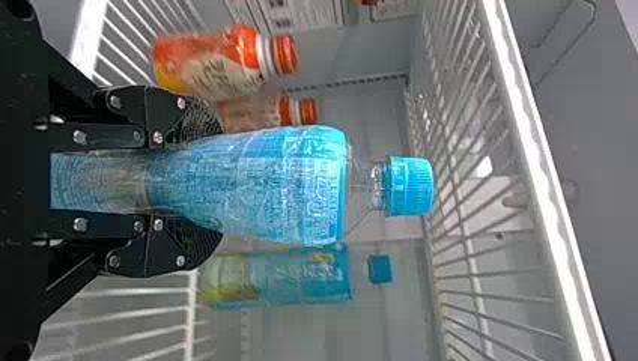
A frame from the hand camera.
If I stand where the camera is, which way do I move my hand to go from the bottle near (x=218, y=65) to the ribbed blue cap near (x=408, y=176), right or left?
right

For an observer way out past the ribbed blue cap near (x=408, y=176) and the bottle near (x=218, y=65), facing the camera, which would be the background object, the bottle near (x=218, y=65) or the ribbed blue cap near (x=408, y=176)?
the ribbed blue cap

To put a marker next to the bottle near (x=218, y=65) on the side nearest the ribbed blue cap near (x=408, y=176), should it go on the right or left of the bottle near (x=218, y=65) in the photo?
right

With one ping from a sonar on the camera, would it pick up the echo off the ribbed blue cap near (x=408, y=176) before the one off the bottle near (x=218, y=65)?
yes

